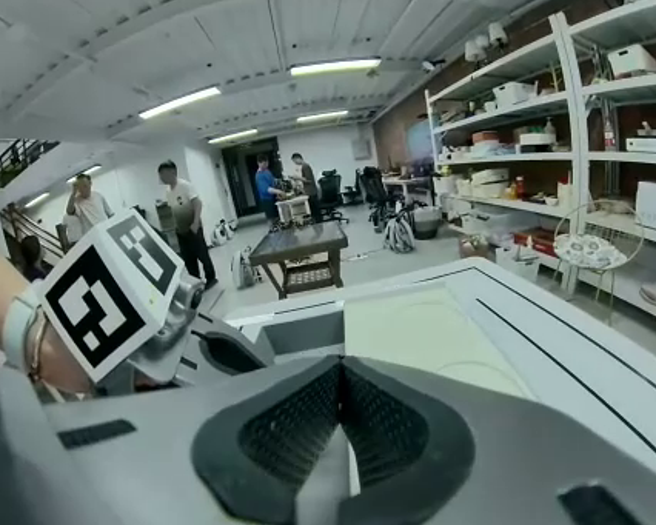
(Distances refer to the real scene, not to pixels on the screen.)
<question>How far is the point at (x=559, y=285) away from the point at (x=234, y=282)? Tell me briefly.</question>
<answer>approx 3.25 meters</answer>
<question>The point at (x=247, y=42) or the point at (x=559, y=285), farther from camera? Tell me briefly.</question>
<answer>The point at (x=247, y=42) is further.</answer>
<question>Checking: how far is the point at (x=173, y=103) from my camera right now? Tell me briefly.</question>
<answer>The camera is 2.44 meters from the point at (x=173, y=103).</answer>
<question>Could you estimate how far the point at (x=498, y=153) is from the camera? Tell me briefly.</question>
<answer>Maybe 1.71 meters.</answer>
